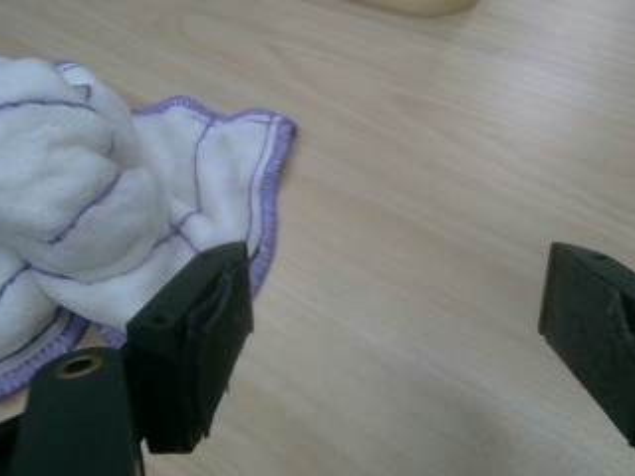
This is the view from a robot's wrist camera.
Where along the depth axis is the surface at (18,361), counting from the camera (cm)? Answer in JSON.
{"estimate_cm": 15.5}
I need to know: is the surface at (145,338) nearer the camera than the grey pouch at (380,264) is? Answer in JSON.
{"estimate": null}
Where in the image do you see the cloth, and how far from the camera (in cm)? Answer in JSON.
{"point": [46, 179], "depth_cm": 13.7}
The surface at (491,391) from the surface at (370,346), distance (cm)? Answer in JSON.
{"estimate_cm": 4.1}
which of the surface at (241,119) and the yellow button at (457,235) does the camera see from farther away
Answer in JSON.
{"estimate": null}
